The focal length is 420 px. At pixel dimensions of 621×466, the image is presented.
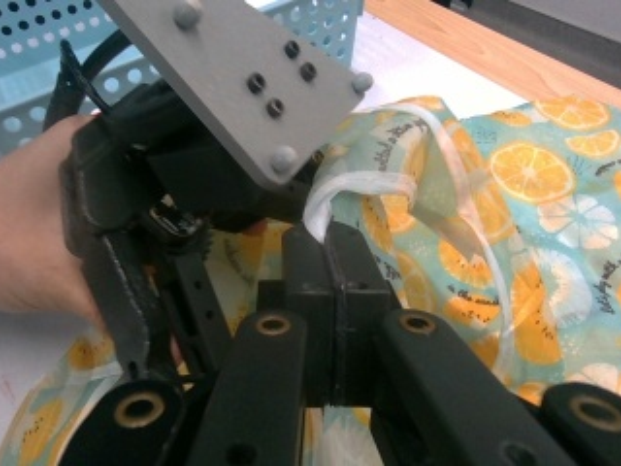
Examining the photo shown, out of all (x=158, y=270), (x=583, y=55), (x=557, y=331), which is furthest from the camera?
(x=583, y=55)

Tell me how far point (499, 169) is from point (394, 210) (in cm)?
16.4

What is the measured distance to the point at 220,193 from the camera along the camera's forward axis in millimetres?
120

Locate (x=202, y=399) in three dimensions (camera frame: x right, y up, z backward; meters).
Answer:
(-0.017, -0.025, -0.063)

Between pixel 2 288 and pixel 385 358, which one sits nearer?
pixel 385 358

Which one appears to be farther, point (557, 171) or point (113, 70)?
point (557, 171)

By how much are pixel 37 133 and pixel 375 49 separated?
286mm

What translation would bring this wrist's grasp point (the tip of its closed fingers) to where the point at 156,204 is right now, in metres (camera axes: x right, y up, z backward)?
(-0.050, 0.015, -0.018)

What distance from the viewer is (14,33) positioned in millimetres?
358

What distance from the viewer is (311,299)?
0.263ft

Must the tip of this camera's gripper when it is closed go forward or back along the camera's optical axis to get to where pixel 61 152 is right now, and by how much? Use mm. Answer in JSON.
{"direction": "forward", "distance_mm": 31}

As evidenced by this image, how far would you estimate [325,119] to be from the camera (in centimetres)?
11.8

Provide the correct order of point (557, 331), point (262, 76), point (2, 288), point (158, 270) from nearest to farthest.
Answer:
point (262, 76) < point (158, 270) < point (2, 288) < point (557, 331)

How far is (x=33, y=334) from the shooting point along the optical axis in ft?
0.738

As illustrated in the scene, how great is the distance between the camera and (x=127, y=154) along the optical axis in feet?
0.419

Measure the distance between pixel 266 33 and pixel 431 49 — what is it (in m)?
0.318

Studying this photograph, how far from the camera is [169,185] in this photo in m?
0.122

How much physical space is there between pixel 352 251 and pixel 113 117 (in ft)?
0.278

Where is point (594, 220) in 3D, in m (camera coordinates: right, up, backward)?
(0.167, 0.008, -0.260)

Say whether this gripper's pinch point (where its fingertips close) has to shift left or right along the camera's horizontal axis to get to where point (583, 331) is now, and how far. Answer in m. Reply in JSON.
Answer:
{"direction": "right", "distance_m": 0.137}

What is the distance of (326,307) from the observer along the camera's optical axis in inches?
3.19

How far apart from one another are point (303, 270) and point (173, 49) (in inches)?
2.25

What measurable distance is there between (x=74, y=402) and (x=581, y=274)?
0.268 meters

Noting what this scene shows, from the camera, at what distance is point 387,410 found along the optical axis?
2.92 inches

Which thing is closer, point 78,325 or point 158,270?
point 158,270

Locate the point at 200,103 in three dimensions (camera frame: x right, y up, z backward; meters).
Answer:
(-0.025, 0.029, -0.094)

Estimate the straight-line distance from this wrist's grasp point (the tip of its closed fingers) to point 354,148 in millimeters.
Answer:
46
